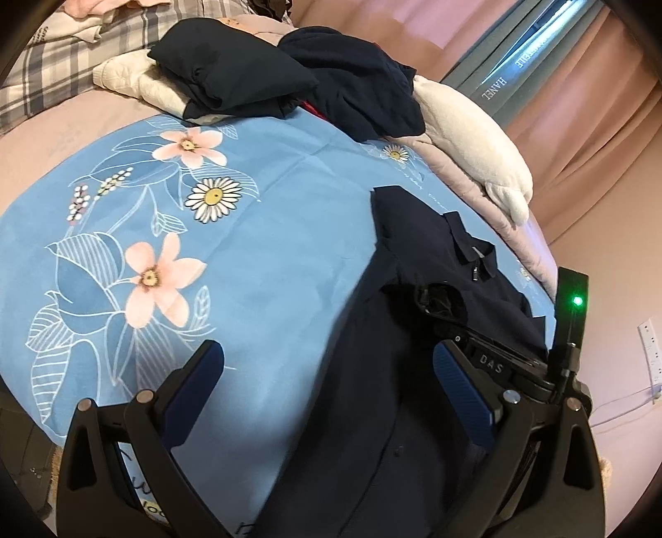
### From the viewpoint of this shot, is point (330, 147) under 790 mm away? Answer yes or no.
Yes.

### How far apart are point (150, 310) and the white plush pillow at (476, 137) in real space, point to point? Answer in millimetres. Digits only.
803

### For this image, determine the depth of the white plush pillow at (476, 137). Answer in millimetres. Digits only.
567

### From this vantage point, how far off is point (241, 426)? Answer in millimetres. Digits only.
149

